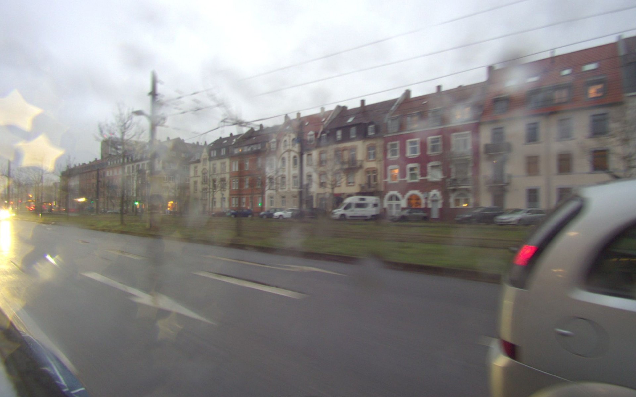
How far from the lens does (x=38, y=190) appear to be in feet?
128

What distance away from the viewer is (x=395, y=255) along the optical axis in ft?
27.0

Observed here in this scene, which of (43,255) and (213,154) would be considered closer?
(43,255)

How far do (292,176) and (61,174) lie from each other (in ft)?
106

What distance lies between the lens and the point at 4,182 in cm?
5487

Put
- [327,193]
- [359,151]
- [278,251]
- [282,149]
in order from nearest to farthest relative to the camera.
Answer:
[278,251]
[359,151]
[327,193]
[282,149]

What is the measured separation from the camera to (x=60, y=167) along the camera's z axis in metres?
30.2

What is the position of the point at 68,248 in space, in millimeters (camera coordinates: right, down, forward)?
(-9322, 1884, 12578)

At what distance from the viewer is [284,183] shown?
189 feet

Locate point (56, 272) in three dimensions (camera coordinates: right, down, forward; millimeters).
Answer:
(-6062, 1721, 7814)

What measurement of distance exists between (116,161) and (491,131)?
35.8 meters

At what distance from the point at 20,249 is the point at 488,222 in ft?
51.6

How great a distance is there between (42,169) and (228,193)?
32571 millimetres

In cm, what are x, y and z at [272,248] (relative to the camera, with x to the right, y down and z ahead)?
(-128, 155, 1032)

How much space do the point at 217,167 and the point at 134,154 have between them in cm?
4909

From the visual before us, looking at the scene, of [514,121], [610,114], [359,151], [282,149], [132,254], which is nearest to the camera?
[132,254]

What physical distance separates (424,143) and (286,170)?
959 inches

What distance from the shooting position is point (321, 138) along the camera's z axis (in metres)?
52.2

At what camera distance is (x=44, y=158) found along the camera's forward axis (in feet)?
131

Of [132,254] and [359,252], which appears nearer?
[359,252]

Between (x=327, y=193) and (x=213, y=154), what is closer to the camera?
(x=327, y=193)

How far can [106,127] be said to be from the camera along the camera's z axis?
21394mm

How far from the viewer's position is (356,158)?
4717 centimetres
